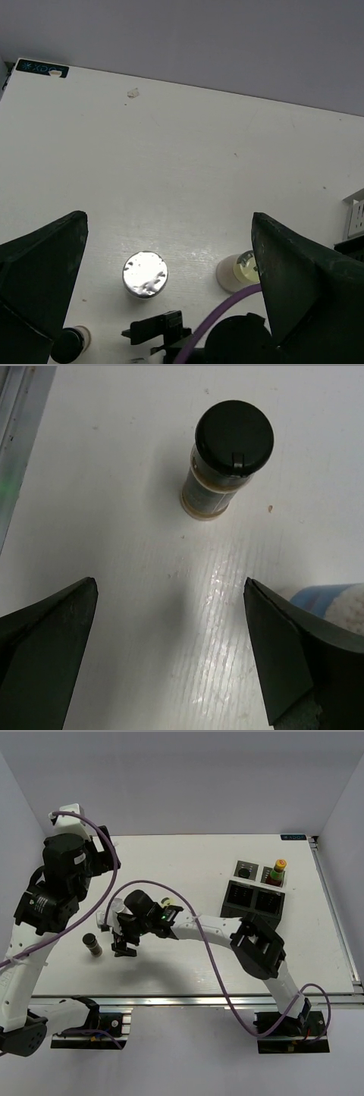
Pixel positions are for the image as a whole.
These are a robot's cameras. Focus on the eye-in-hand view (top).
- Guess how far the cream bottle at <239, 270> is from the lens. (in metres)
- The depth is 0.447 meters.
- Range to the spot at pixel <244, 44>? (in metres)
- Its depth is about 0.597 meters.
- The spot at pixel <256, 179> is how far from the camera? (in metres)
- It's about 0.631 meters away.
